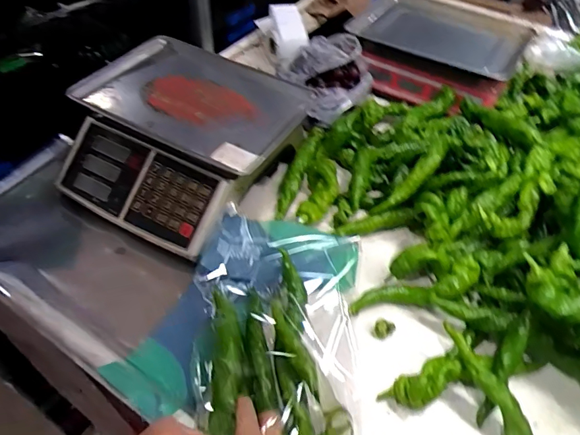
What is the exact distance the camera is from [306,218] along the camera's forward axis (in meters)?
0.688

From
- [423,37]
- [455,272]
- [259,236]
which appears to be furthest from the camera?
[423,37]

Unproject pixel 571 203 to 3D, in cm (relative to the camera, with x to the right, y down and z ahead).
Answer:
(35.7, -1.7, 58.1)

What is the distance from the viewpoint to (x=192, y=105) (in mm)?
745

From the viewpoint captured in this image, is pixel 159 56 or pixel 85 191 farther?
pixel 159 56

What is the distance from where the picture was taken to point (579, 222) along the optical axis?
54.8 centimetres

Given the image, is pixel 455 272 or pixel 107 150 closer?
pixel 455 272

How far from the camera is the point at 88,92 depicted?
76.3 centimetres

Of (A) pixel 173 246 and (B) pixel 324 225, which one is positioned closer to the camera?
(A) pixel 173 246

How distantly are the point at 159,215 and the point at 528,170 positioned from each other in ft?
1.794

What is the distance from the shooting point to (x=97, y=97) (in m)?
0.747

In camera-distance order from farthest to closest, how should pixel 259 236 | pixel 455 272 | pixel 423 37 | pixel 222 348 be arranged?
pixel 423 37 → pixel 259 236 → pixel 455 272 → pixel 222 348

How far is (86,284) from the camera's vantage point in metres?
0.645

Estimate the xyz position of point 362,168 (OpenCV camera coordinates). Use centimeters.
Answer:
(11.9, -8.1, 75.1)

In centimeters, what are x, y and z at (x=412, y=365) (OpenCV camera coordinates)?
(15.5, 18.7, 57.8)

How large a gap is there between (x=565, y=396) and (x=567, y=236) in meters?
0.196

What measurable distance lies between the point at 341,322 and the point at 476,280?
189 mm

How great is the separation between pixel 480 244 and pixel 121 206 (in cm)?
52.8

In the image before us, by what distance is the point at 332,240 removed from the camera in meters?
0.690

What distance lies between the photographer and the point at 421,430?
1.727 ft

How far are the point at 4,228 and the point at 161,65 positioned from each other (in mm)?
365

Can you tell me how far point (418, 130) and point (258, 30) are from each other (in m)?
0.482

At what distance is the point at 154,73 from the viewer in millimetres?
791
